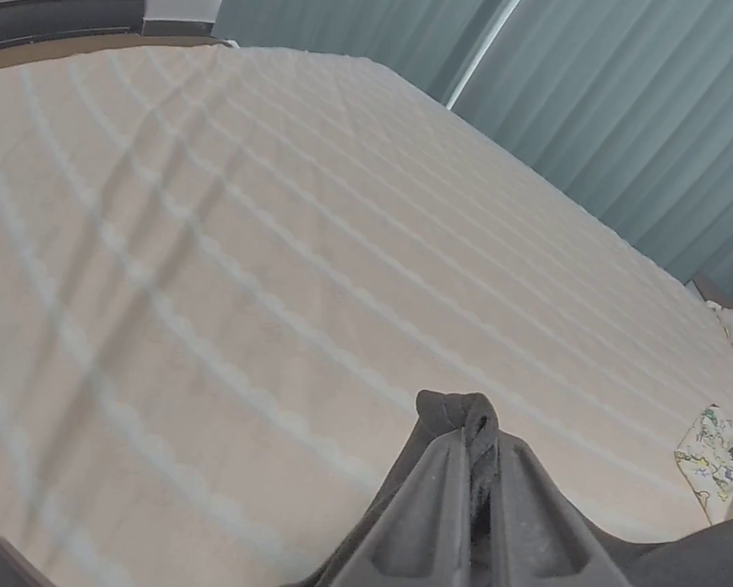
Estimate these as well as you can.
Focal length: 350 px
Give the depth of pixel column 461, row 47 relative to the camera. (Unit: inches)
48.8 in
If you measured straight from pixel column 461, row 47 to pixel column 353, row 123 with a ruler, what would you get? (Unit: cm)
97.2 cm
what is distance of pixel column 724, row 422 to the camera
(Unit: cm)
44.2 cm
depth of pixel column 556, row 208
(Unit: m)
0.879 m
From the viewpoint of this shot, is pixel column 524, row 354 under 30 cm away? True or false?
false
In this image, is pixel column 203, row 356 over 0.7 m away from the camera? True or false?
false
